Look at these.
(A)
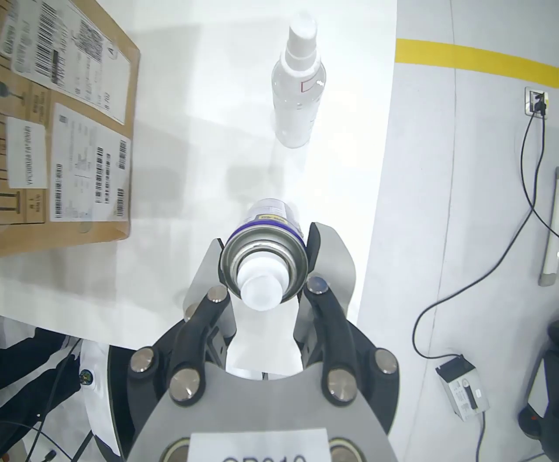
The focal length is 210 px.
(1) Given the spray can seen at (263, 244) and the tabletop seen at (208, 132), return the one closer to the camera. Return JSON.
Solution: {"value": "spray can"}
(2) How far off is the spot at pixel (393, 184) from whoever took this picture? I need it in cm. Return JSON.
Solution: {"value_cm": 77}
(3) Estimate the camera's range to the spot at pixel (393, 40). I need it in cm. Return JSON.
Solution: {"value_cm": 23}
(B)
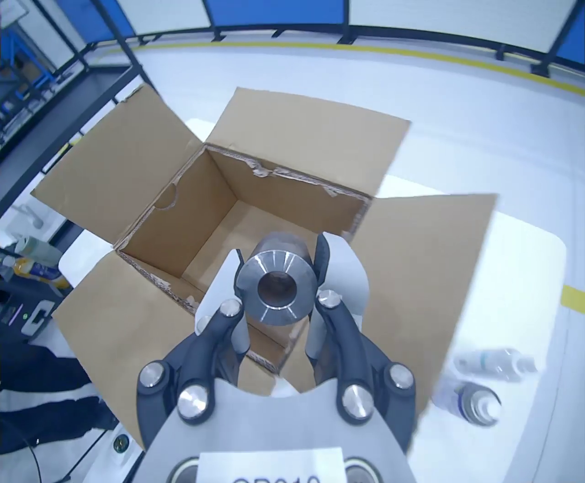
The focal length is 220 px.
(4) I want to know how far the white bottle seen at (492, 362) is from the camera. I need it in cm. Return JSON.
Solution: {"value_cm": 24}
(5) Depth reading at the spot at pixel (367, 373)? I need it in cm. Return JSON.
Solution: {"value_cm": 7}
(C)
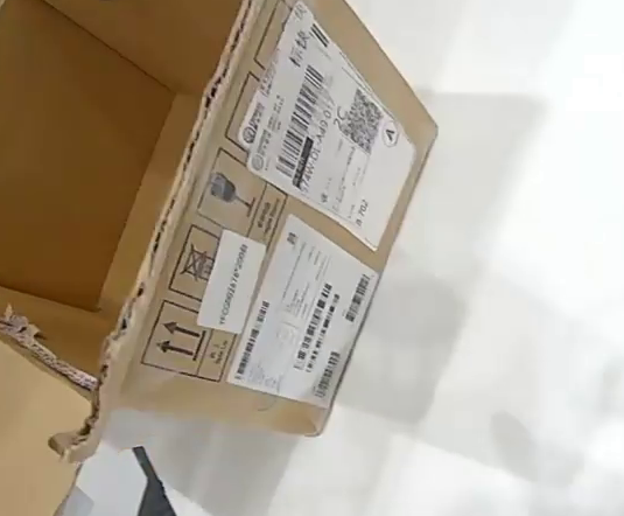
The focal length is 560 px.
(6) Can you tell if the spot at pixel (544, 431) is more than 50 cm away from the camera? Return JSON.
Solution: {"value": false}
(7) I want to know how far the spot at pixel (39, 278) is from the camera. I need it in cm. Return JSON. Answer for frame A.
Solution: {"value_cm": 29}
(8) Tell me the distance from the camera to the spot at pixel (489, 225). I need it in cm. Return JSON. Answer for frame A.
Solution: {"value_cm": 76}
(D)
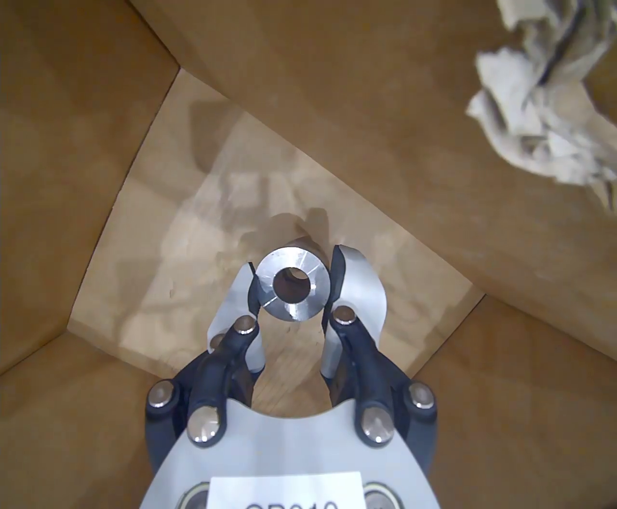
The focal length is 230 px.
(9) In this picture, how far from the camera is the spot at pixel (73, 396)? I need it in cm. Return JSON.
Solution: {"value_cm": 15}
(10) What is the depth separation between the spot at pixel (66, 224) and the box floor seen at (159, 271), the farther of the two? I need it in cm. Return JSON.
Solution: {"value_cm": 5}
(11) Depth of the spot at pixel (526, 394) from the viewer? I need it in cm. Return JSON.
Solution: {"value_cm": 14}
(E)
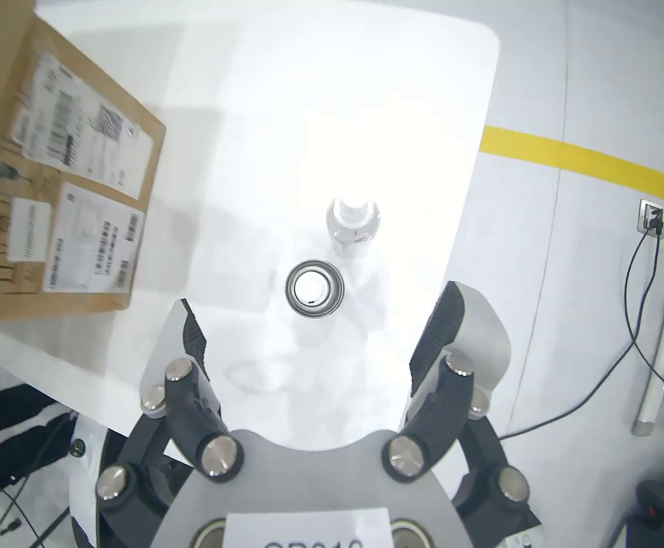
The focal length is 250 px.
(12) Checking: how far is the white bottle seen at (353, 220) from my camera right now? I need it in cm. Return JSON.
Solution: {"value_cm": 16}
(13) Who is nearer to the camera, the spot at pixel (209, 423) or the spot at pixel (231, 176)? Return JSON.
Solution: {"value": "spot at pixel (209, 423)"}
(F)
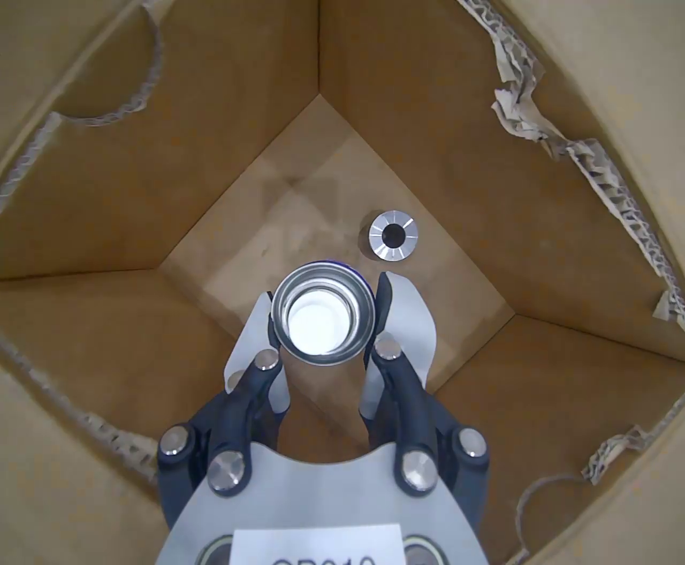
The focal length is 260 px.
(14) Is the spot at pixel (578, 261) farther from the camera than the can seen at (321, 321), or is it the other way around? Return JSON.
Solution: {"value": "spot at pixel (578, 261)"}
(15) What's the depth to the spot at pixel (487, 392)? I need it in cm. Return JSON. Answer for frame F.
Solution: {"value_cm": 23}
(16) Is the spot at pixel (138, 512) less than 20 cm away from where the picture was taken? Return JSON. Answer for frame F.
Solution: {"value": true}
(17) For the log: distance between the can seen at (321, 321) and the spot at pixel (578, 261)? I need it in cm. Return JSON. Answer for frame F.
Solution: {"value_cm": 16}
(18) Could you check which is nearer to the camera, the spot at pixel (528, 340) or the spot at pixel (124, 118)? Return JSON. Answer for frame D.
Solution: {"value": "spot at pixel (124, 118)"}
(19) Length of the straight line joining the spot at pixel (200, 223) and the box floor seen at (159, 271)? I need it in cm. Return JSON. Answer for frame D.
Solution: {"value_cm": 5}
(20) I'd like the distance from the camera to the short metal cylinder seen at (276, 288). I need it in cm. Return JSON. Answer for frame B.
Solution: {"value_cm": 10}
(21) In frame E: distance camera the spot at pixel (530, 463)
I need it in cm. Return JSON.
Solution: {"value_cm": 74}
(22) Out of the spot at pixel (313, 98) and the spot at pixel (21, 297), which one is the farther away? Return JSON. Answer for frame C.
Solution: {"value": "spot at pixel (21, 297)"}
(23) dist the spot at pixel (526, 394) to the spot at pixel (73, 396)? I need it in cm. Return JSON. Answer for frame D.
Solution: {"value_cm": 30}
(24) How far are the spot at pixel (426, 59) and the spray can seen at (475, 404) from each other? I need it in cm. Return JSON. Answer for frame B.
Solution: {"value_cm": 225}
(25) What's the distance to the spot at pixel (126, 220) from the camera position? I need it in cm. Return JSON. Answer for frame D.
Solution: {"value_cm": 17}
